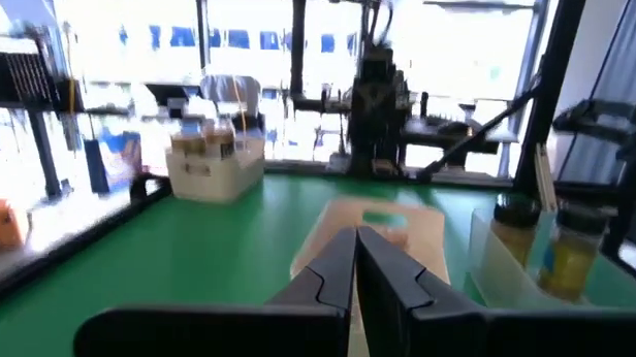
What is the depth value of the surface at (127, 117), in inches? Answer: Depth: 86 inches.
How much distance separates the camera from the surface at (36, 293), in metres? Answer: That's 0.36 metres.
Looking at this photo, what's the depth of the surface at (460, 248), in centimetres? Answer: 48 centimetres.
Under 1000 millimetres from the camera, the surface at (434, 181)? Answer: Yes.
